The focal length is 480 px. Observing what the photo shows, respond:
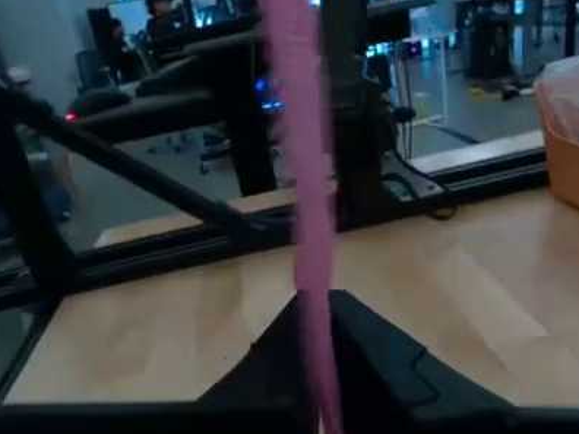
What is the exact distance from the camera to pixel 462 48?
4640 millimetres

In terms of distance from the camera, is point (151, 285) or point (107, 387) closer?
point (107, 387)

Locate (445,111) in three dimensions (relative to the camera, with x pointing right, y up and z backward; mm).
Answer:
(1242, 839, -3835)

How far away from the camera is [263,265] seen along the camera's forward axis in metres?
0.507

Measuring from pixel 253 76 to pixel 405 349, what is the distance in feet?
2.779

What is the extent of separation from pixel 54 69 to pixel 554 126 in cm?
560.6

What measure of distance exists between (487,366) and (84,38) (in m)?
5.654

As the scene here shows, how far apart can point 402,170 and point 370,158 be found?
78 millimetres

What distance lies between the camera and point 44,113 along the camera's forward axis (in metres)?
0.466

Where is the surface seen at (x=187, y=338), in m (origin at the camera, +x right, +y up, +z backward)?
(-0.090, -0.107, -0.413)

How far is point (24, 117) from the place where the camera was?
46.1 centimetres

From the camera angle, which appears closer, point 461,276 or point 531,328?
point 531,328

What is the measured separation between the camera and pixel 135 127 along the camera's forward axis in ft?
2.948

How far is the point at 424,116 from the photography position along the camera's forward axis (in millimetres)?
3788

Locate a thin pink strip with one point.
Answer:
[304,195]

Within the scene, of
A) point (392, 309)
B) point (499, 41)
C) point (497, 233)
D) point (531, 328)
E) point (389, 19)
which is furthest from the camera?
point (499, 41)

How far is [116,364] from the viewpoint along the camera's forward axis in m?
0.398

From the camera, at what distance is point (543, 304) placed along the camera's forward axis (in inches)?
14.20
